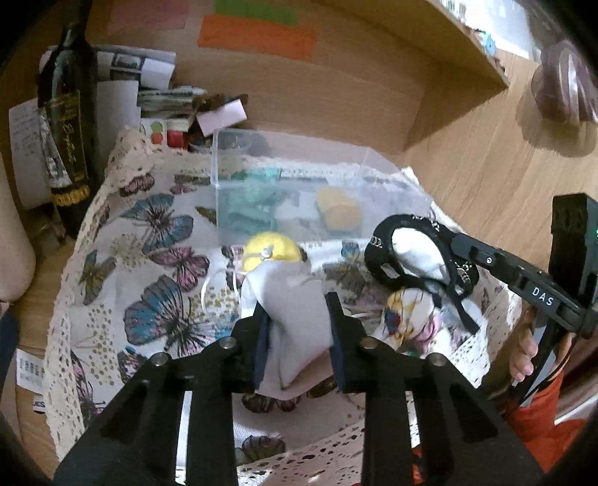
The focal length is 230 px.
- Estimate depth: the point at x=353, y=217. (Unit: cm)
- Roughly 23.6 cm from the viewpoint.
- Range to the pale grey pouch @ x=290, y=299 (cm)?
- That's 9.7 cm.
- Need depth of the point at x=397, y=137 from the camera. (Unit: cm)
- Looks like 51.7 cm.
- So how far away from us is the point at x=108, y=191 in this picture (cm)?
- Looks like 18.6 cm.
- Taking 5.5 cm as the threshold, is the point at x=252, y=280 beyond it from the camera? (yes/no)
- Yes
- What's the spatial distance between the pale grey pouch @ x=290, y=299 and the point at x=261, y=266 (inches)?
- 1.2 in
